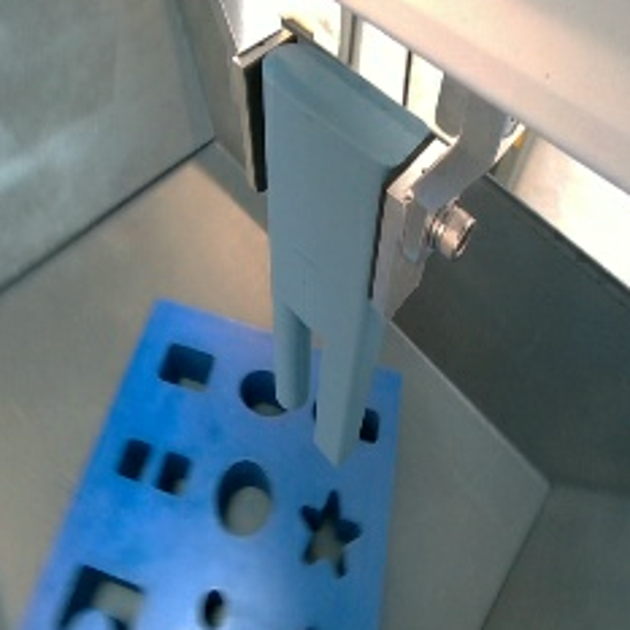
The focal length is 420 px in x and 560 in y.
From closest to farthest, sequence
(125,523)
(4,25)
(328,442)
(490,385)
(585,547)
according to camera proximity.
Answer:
(328,442) < (125,523) < (585,547) < (490,385) < (4,25)

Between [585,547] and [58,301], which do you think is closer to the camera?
[585,547]

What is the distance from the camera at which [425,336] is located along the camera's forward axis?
428 millimetres

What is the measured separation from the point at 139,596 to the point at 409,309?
1.001 ft

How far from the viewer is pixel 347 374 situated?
0.574 ft

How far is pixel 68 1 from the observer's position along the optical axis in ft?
1.49

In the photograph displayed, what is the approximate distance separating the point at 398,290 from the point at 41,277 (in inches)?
17.79

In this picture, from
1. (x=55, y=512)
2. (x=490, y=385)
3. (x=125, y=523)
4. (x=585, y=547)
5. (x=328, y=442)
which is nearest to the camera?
(x=328, y=442)

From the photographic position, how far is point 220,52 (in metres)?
0.48

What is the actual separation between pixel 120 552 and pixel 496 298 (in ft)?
1.09

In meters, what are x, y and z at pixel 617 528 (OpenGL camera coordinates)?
(0.230, -0.122, -0.323)

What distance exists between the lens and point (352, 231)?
131 millimetres

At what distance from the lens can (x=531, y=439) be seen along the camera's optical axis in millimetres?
383

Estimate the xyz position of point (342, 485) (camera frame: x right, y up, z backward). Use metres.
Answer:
(0.021, -0.098, -0.324)

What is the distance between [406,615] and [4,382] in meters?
0.40

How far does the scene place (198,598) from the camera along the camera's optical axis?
0.937 feet

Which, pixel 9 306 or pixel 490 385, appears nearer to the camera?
pixel 490 385

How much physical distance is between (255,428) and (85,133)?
33.7 cm

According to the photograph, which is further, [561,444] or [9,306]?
[9,306]

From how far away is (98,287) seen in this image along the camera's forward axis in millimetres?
447

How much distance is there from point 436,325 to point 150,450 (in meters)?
0.27

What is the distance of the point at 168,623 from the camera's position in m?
0.28

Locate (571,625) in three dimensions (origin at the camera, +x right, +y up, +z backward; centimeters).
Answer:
(17.8, -16.2, -29.5)
